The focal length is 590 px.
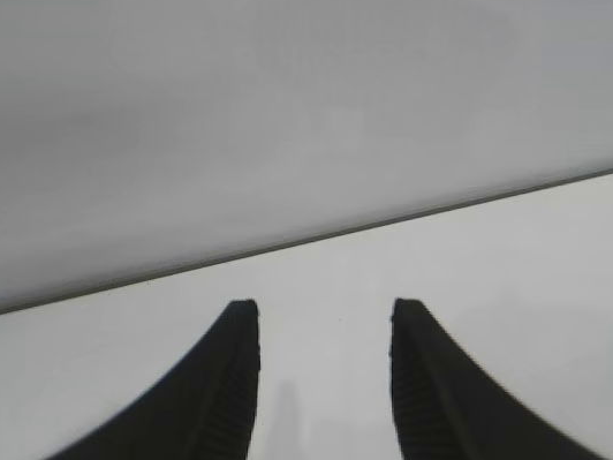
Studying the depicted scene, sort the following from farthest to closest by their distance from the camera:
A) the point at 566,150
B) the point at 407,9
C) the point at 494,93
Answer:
the point at 566,150 → the point at 494,93 → the point at 407,9

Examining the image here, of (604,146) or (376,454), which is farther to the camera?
(604,146)

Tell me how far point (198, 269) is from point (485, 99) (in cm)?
16.5

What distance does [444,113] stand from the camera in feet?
0.895

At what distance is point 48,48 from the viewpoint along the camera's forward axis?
0.604 ft

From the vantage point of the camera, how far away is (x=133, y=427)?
7.7cm

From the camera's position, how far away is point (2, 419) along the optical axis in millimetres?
272

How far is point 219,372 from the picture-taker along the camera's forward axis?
9.1cm

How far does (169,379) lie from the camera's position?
90 millimetres

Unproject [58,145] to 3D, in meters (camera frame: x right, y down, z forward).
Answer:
(-0.091, -0.031, 0.223)

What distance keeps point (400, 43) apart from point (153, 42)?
0.091 meters

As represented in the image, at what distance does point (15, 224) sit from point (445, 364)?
0.721ft

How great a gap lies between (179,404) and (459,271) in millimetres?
256

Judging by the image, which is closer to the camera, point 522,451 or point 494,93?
point 522,451

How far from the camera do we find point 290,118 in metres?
0.246

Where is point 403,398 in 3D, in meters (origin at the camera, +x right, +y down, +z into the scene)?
(0.018, 0.031, 0.109)

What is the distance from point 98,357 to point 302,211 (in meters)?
0.122

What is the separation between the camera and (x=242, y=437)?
105mm

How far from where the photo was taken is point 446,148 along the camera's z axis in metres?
0.301

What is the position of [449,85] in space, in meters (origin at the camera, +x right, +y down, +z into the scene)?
(0.062, -0.063, 0.255)

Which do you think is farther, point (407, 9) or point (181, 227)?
point (181, 227)

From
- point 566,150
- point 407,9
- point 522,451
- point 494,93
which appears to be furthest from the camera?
point 566,150

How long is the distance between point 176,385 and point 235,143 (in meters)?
0.173
